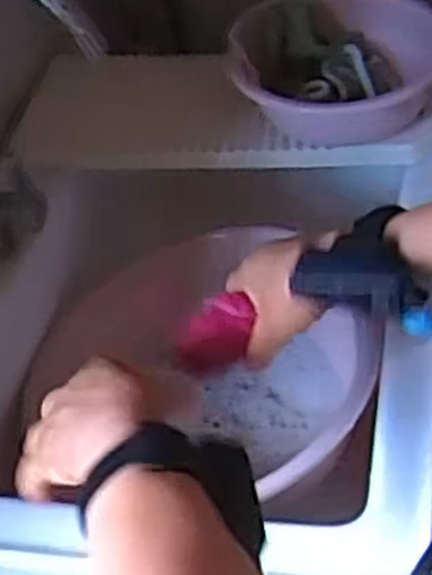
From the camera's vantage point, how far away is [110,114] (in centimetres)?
98.5

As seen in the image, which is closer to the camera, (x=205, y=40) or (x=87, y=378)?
(x=87, y=378)

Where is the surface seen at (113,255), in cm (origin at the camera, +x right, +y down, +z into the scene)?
(-10.4, -3.4, 92.8)

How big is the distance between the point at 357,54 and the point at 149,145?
0.245 metres

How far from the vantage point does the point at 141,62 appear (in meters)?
1.043

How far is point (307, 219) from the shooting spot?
3.027 ft

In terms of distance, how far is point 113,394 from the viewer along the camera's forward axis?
50.6 centimetres

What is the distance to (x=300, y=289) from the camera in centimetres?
52.8

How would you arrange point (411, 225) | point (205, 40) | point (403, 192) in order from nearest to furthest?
point (411, 225), point (403, 192), point (205, 40)

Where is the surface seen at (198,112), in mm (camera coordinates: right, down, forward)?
(-19, -194, 981)

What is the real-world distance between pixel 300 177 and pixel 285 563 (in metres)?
0.422

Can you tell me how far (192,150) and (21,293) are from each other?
0.227m

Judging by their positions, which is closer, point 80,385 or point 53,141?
point 80,385

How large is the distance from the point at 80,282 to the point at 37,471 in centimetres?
37.6

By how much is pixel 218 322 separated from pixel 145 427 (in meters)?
0.197

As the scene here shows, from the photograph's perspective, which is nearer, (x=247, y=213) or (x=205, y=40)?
(x=247, y=213)

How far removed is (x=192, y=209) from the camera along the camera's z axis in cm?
92.8

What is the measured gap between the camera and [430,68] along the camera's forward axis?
0.971 meters

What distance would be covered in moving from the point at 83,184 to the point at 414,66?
0.387 m

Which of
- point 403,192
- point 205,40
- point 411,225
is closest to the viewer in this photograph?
point 411,225

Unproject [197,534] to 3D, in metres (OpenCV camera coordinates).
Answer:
(-0.007, 0.107, 0.400)

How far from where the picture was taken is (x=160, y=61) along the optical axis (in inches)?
41.31

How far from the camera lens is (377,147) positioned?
89.3cm
